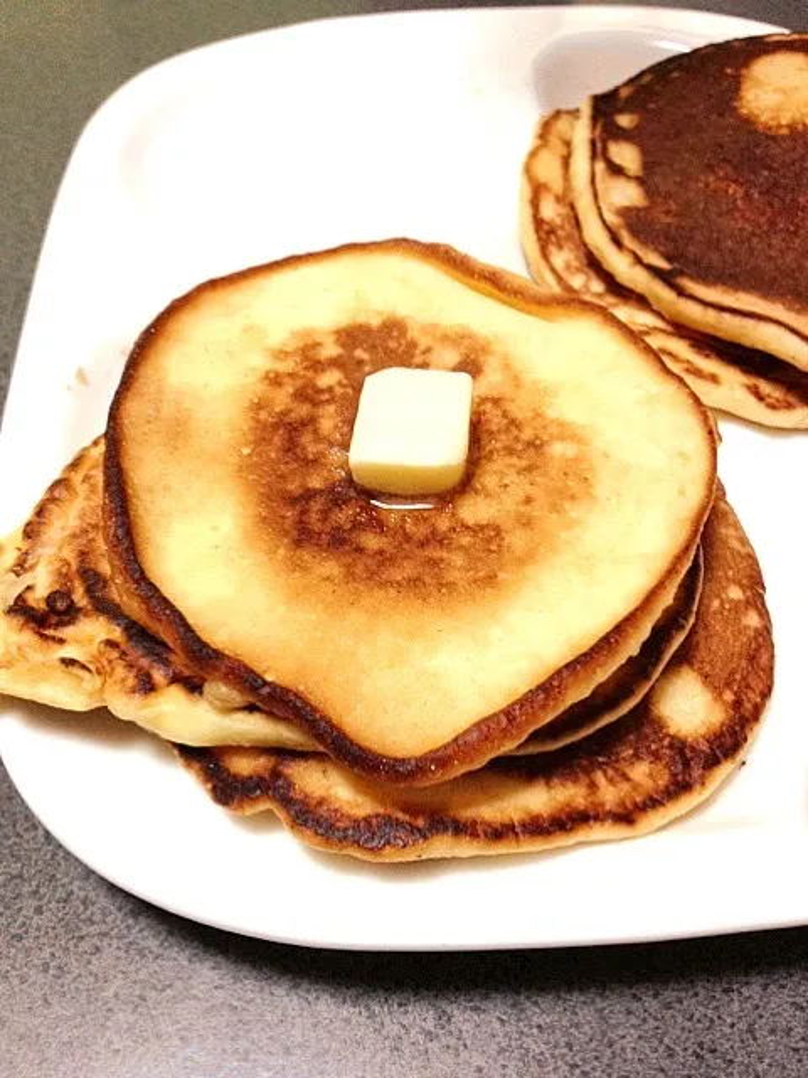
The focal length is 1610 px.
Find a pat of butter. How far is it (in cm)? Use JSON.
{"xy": [411, 430], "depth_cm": 34.3}
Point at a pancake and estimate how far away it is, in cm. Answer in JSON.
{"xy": [367, 570], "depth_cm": 33.7}
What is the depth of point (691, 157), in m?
0.439
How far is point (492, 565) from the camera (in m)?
0.338
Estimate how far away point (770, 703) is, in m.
0.358
